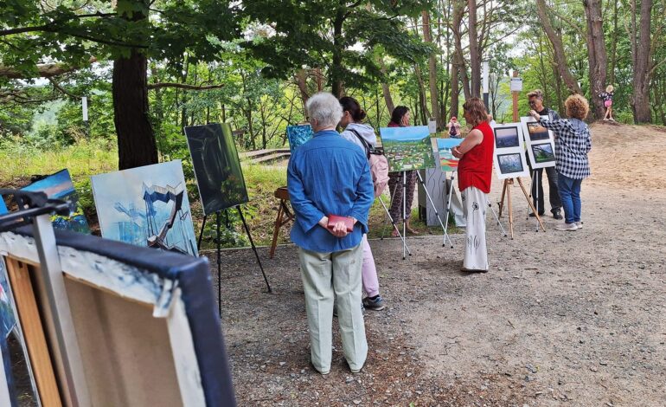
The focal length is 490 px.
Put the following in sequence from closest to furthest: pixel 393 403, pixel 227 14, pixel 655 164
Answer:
pixel 393 403 → pixel 227 14 → pixel 655 164

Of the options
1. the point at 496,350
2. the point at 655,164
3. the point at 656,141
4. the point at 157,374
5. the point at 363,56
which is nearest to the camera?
the point at 157,374

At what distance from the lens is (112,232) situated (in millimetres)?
3072

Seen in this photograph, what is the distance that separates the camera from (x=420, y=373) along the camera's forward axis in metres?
3.17

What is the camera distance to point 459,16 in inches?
789

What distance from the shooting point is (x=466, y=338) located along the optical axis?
3.64 meters

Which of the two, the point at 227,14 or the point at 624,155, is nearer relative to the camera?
the point at 227,14

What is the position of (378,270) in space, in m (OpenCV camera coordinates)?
(0.49, 0.72, 5.33)

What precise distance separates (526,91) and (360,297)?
35231 mm

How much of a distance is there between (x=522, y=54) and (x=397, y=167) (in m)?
29.1

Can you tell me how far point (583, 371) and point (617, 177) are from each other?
9.40 metres

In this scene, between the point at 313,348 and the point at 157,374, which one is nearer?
the point at 157,374

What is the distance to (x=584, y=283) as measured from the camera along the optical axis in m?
4.66

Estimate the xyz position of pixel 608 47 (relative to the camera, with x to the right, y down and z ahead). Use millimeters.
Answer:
(13611, -7713, 24438)

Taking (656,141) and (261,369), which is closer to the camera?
(261,369)

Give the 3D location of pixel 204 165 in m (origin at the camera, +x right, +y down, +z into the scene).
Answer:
(-1.04, -0.30, 4.00)

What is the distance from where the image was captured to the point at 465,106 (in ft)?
15.7

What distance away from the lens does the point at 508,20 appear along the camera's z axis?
65.5ft

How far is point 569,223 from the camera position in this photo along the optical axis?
6.65 metres

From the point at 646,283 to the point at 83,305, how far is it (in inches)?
198

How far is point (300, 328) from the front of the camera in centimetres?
390

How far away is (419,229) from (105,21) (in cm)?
476

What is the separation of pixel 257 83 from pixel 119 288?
55.8 ft
